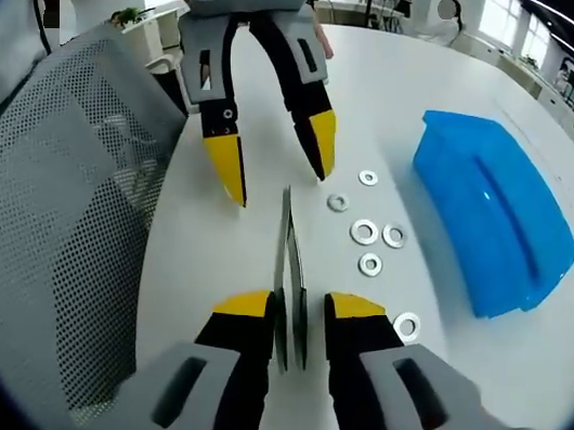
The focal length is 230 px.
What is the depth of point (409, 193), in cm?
17.6
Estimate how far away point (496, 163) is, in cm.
18.4
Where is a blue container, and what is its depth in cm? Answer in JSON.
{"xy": [488, 160], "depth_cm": 19.4}
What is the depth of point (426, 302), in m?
0.121
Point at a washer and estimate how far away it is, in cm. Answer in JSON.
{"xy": [363, 239], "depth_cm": 14.8}
